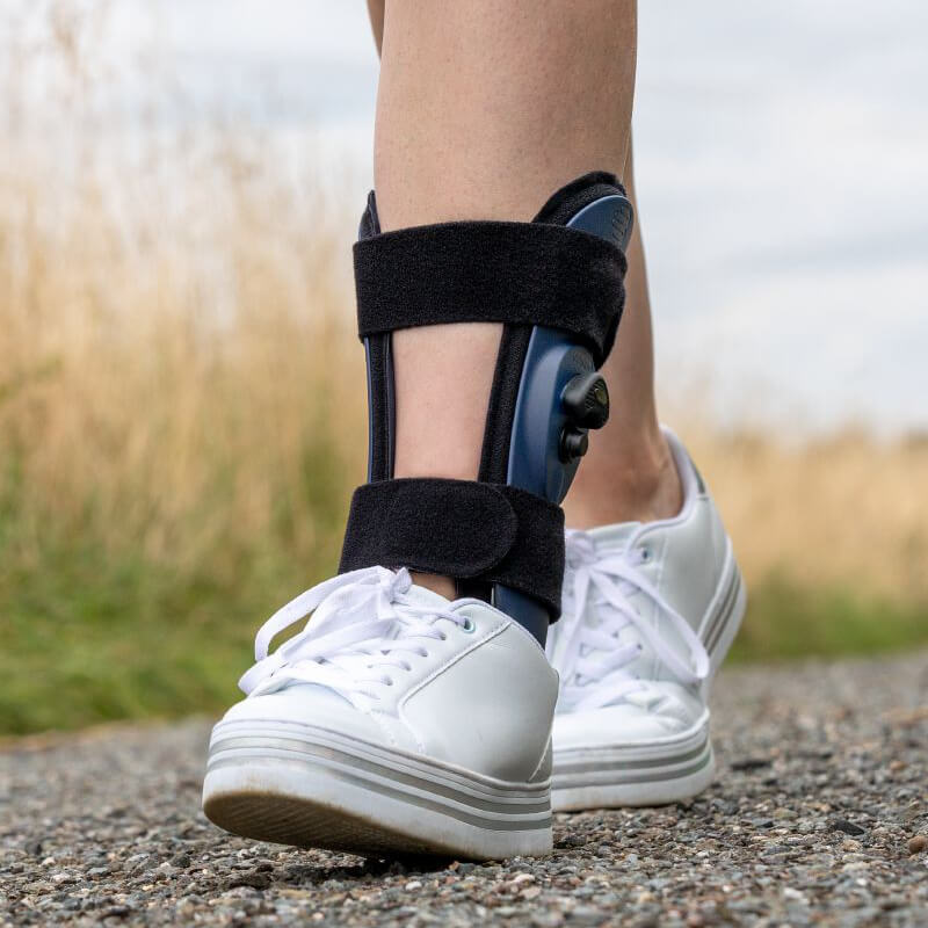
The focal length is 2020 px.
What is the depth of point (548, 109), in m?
0.888
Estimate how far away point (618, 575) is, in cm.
109.6
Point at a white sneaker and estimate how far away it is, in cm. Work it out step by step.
Position in the image: (642, 652)
Endpoints: (610, 805), (680, 443)
Size in pixels = sqrt((680 - 610)^2 + (805 - 443)^2) = 369 px
Real size ≈ 19.8 cm
Depth = focal length * real size / size in pixels = 2020 * 19.8 / 369 = 108.4 cm
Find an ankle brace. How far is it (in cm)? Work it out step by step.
Position in the image: (524, 392)
Endpoints: (458, 587), (559, 190)
Size in pixels = sqrt((559 - 458)^2 + (587 - 190)^2) = 410 px
Real size ≈ 17.9 cm
Depth = focal length * real size / size in pixels = 2020 * 17.9 / 410 = 88.2 cm
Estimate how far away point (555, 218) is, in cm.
89.4
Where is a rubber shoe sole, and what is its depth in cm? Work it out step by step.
Position in the image: (363, 797)
Endpoints: (207, 769), (548, 828)
Size in pixels = sqrt((548 - 207)^2 + (828 - 769)^2) = 346 px
Real size ≈ 13.8 cm
Depth = focal length * real size / size in pixels = 2020 * 13.8 / 346 = 80.6 cm
